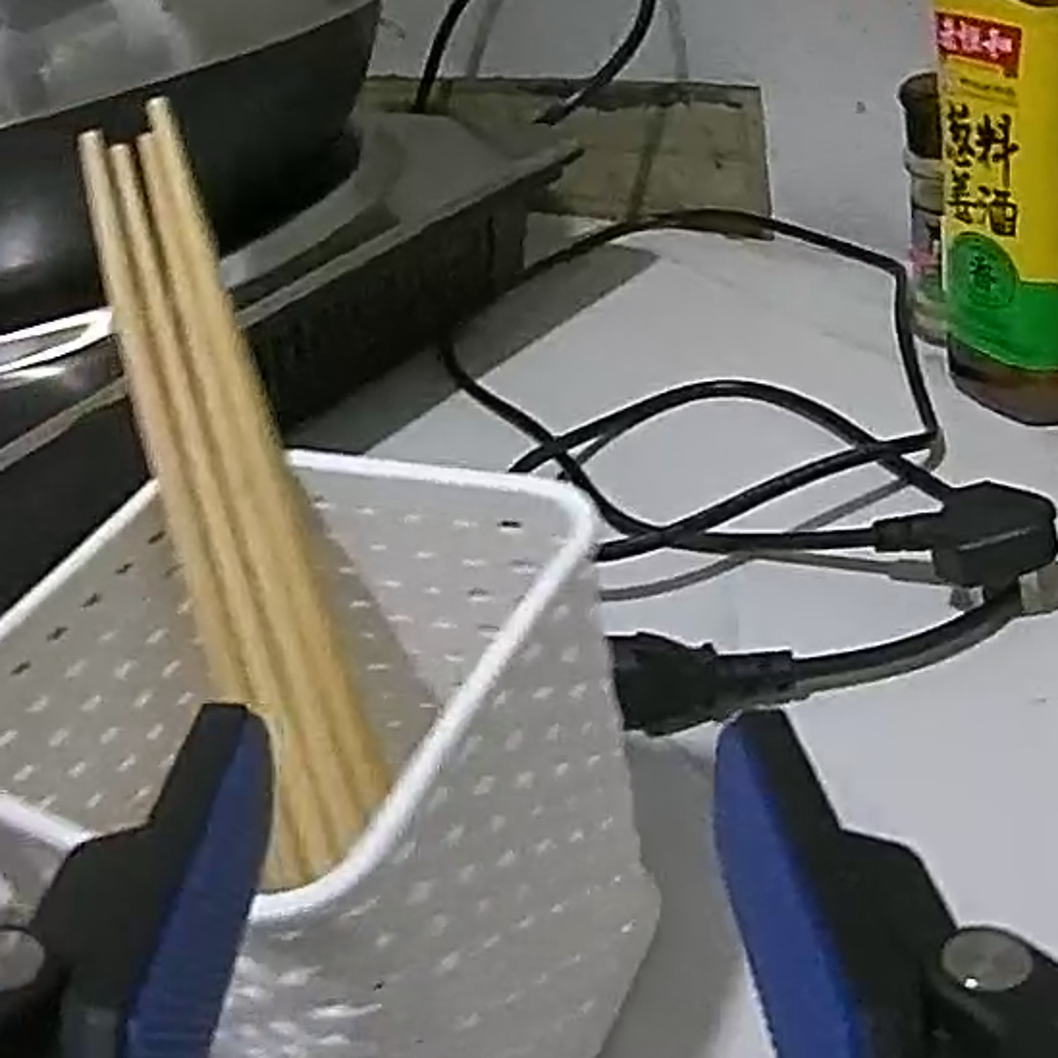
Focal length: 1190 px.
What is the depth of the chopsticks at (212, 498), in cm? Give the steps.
Actual size ~ 2.8 cm
Endpoints: (162, 513), (292, 475)
Apparent size = sqrt((292 - 162)**2 + (513 - 475)**2) = 135 px
Distance = focal length * actual size / apparent size = 1190 * 2.8 / 135 = 24.7 cm
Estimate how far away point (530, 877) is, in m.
0.190
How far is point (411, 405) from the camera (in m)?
0.504
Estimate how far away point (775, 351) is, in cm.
48.6
